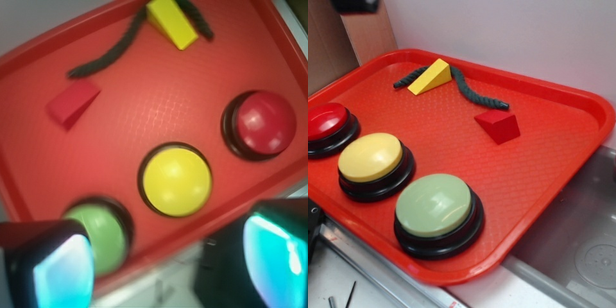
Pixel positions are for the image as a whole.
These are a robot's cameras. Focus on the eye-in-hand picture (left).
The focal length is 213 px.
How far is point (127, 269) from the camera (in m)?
0.234
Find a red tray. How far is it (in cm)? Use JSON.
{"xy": [136, 121], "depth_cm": 26.0}
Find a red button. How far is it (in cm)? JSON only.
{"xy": [263, 122], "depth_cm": 23.4}
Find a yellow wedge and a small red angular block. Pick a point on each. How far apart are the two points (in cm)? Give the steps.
Yellow wedge: pixel (171, 22), depth ≈ 25.3 cm
Small red angular block: pixel (72, 104), depth ≈ 24.6 cm
Offset in the image plane ≈ 15.6 cm
Depth offset = 25.3 - 24.6 = 0.7 cm
Total distance = √(offset in the image plane² + depth offset²) = √(15.6² + 0.7²) = 15.6 cm
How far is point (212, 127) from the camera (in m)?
0.265
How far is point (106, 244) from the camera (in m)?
0.209
